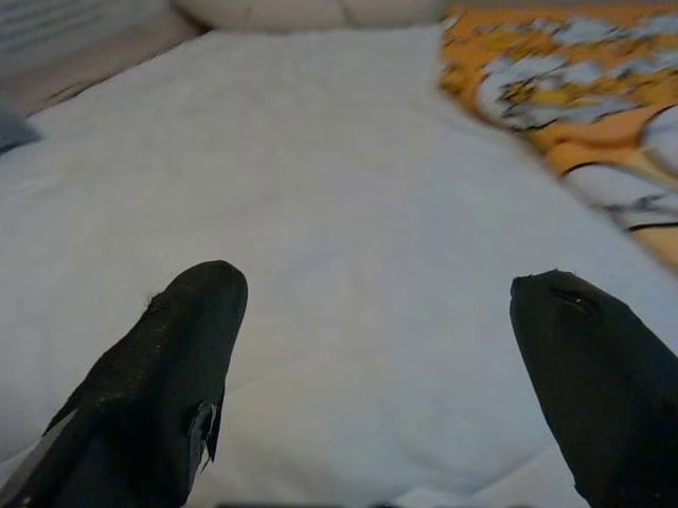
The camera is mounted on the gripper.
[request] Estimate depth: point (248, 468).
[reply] 11.0 in.
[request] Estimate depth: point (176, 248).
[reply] 17.0 in.
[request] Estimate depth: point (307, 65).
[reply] 34.9 in.
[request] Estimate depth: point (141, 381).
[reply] 2.3 in.
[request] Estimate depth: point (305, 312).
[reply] 13.8 in.
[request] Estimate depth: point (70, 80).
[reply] 35.1 in.
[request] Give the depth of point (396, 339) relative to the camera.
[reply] 12.8 in.
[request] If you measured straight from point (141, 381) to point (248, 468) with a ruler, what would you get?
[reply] 9.9 in.
